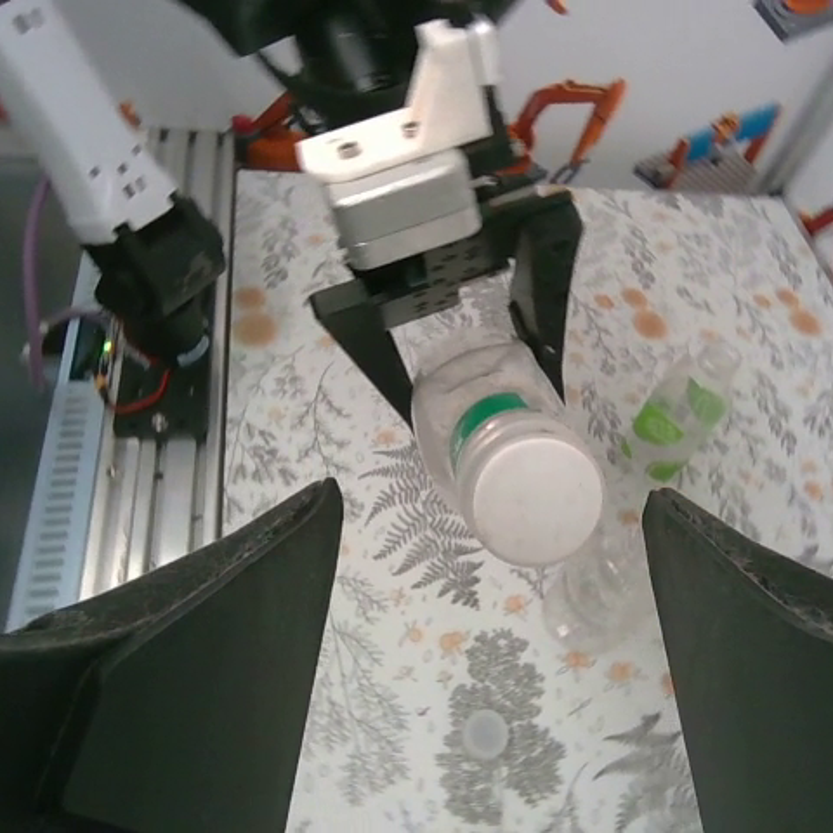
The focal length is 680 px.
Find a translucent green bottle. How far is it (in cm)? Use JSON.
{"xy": [688, 406], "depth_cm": 53.7}
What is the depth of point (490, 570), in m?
0.548
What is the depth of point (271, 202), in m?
0.737
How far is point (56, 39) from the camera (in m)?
0.416
